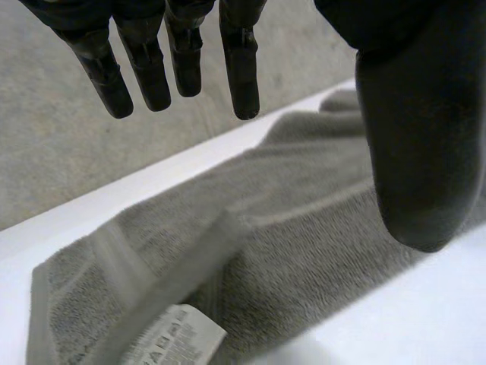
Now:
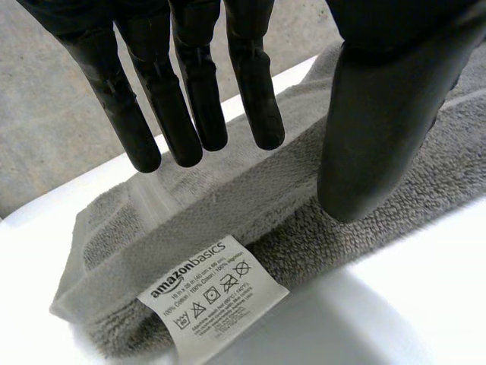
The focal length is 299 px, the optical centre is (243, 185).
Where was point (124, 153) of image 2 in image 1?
[82, 196]
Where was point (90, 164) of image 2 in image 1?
[43, 206]
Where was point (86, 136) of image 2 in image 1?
[42, 178]
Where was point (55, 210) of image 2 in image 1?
[0, 258]
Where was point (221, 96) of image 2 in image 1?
[182, 145]
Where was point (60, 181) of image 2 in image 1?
[6, 223]
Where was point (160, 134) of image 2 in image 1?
[120, 178]
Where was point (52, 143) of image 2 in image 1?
[2, 184]
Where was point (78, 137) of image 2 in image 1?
[32, 179]
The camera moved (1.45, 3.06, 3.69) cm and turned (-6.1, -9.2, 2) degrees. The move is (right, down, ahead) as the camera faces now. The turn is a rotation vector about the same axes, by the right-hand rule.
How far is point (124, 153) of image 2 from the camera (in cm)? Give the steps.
Same point in image 1: (82, 196)
Lens distortion: small
With the camera's turn undone = (82, 196) rotated by (6.1, 9.2, -2) degrees = (139, 169)
Parallax in y = 169 − 153 = 16 px
Pixels from centre = 169 − 185 = -16 px
Depth = (focal length × move down − pixels from centre × move ahead) ÷ parallax = (299 × 3.06 − (-16) × 3.69) ÷ 16 = (914.94 − (-59.04)) ÷ 16 = 973.98 ÷ 16 = 60.9 cm
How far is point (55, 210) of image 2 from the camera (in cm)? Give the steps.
Same point in image 1: (0, 258)
Lens distortion: small
With the camera's turn undone = (0, 258) rotated by (6.1, 9.2, -2) degrees = (77, 226)
Parallax in x = 77 − 55 = 22 px
Pixels from centre = 77 − 243 = -166 px
Depth = (focal length × move right − pixels from centre × move ahead) ÷ parallax = (299 × 1.45 − (-166) × 3.69) ÷ 22 = (433.55 − (-612.54)) ÷ 22 = 1046.09 ÷ 22 = 47.5 cm
